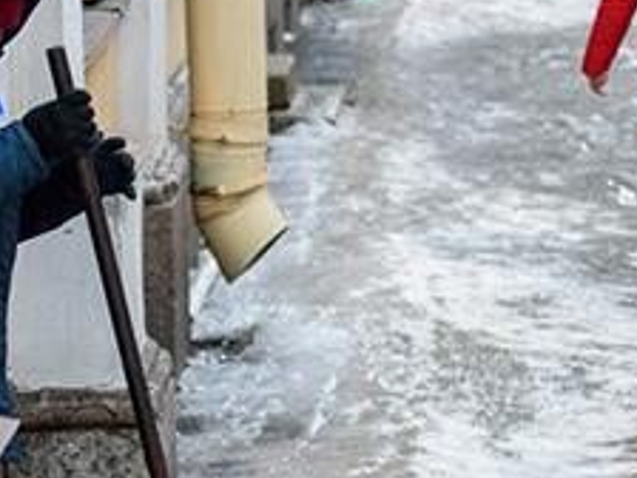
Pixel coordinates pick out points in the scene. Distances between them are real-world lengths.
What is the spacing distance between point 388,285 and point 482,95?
476cm

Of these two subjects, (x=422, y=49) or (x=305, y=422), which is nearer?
(x=305, y=422)

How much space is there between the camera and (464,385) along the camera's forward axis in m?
9.79

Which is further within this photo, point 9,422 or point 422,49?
point 422,49

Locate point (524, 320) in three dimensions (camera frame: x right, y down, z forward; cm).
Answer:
(61, 24, 1073)

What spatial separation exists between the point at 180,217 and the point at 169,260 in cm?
12

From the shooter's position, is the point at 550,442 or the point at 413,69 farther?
the point at 413,69

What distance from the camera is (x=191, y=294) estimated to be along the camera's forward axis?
10660mm

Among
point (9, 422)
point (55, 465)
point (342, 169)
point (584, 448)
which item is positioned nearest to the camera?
point (9, 422)

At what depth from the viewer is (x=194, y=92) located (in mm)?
9352

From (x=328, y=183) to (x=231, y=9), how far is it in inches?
156

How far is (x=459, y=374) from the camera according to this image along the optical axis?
32.6 feet

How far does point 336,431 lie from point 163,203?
0.88 meters

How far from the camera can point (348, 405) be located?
9.50 m

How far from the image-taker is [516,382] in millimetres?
9827

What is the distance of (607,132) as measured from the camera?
1462cm

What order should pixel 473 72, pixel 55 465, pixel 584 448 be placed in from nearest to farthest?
pixel 55 465 < pixel 584 448 < pixel 473 72

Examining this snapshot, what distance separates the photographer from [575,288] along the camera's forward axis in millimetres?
11257

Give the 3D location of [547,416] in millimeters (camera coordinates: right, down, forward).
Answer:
(590, 458, 9388)

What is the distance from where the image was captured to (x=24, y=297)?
7.27 metres

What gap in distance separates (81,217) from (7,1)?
146 cm

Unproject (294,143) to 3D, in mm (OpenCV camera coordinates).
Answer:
(-94, -369, 14124)

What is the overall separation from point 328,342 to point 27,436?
123 inches
